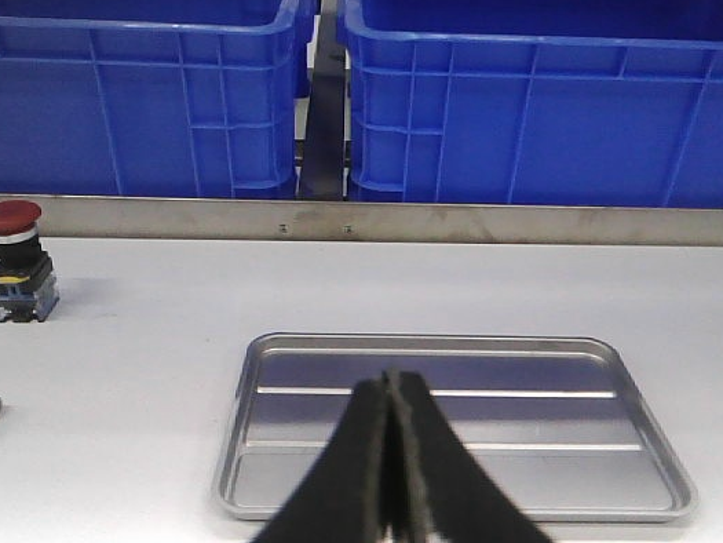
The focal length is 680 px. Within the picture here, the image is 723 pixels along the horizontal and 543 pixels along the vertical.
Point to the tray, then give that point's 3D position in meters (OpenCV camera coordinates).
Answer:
[547, 438], at (0.104, 0.093, 0.382)

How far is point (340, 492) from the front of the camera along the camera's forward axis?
80 millimetres

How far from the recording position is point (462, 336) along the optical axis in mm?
457

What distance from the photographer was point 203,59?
506 millimetres

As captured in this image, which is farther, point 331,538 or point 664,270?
point 664,270

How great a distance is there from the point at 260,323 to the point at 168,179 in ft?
0.569

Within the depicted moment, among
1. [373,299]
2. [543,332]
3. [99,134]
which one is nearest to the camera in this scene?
[543,332]

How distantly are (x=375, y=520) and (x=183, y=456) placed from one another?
31.5 cm

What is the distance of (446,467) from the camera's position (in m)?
0.084

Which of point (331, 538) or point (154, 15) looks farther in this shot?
point (154, 15)

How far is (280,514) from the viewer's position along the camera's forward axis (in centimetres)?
7.6

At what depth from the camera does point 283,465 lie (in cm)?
35.8

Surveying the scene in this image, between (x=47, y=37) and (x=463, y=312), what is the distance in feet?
1.194

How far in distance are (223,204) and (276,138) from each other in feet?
0.239

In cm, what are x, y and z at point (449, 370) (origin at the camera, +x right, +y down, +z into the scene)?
(5.6, 6.2, 43.3)

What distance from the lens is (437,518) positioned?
0.242 feet

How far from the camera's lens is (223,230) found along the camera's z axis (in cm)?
58.7

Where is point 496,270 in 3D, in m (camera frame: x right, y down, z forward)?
(0.110, -0.001, 0.552)
